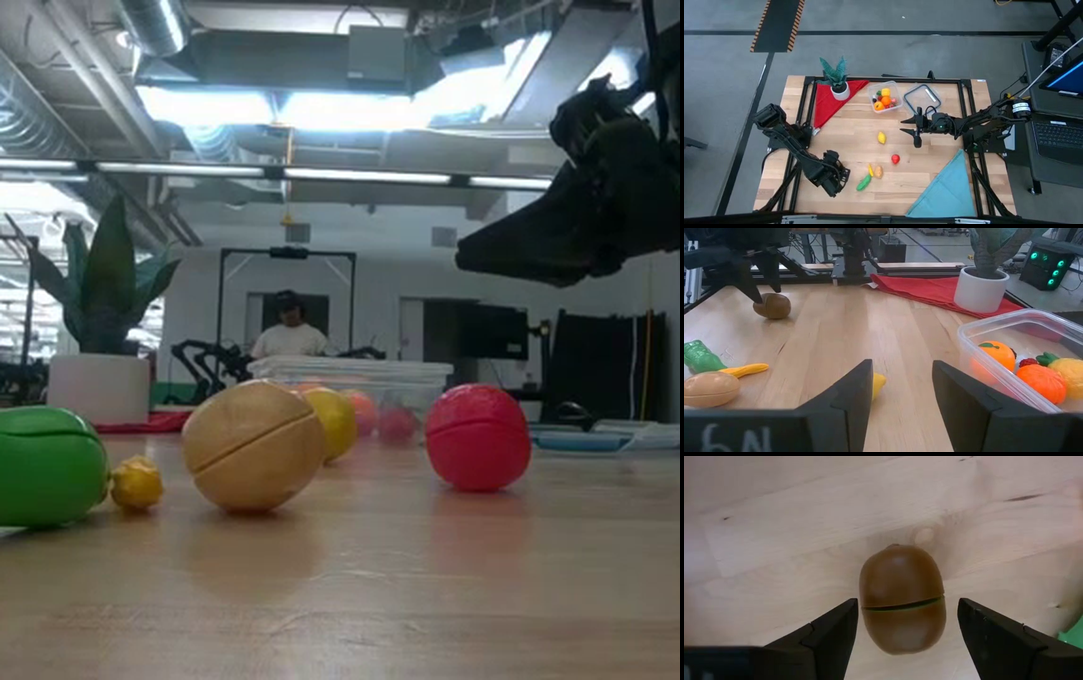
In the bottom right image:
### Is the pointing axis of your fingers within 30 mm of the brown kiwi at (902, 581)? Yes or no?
yes

